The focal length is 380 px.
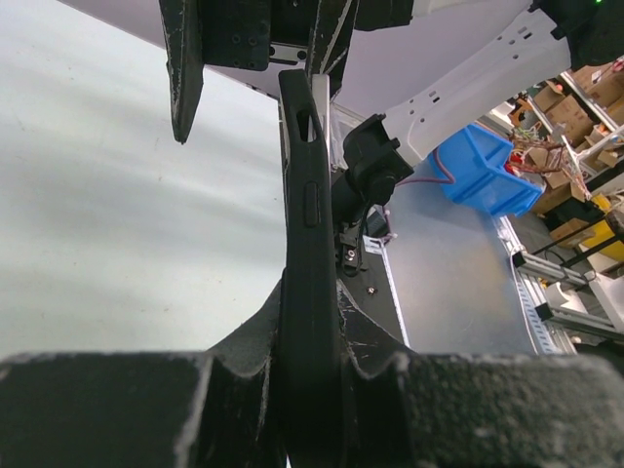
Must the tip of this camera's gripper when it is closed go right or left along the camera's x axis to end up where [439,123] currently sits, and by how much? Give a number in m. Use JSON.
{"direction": "right", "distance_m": 0.143}

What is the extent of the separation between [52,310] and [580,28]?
52.5 centimetres

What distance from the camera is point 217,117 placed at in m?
0.554

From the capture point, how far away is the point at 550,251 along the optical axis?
3.614 meters

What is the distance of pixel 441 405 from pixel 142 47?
656 mm

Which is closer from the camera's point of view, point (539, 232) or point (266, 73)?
point (266, 73)

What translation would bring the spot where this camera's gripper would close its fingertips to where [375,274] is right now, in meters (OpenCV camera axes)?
(0.086, 0.035, 0.384)

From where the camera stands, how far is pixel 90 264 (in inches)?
13.15

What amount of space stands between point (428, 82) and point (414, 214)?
292 mm

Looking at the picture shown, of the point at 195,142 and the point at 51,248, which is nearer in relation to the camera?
the point at 51,248

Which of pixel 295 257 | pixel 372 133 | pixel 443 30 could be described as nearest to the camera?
pixel 295 257

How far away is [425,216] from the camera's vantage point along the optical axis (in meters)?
0.717

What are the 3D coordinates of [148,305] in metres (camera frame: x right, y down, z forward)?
(-0.150, 0.062, 0.342)

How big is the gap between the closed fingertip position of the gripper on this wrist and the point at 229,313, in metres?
0.254

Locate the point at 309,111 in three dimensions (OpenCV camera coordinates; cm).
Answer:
(-0.2, -4.2, 12.7)

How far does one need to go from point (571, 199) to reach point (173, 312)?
4669 mm

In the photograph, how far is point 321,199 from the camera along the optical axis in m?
0.100

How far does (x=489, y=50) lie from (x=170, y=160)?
15.01 inches

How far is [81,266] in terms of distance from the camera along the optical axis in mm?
329

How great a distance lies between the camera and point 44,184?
35.3cm

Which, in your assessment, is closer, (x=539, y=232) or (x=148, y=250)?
(x=148, y=250)

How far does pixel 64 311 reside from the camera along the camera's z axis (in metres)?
0.302

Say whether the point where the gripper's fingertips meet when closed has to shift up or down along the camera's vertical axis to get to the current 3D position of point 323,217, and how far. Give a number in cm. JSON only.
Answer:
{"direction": "up", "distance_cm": 2.2}

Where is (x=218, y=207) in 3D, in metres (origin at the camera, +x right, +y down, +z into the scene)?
(-0.115, -0.036, 0.456)

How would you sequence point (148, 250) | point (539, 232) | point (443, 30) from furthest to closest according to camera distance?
point (539, 232) > point (443, 30) > point (148, 250)

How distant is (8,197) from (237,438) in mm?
393

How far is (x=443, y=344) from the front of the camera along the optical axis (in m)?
0.526
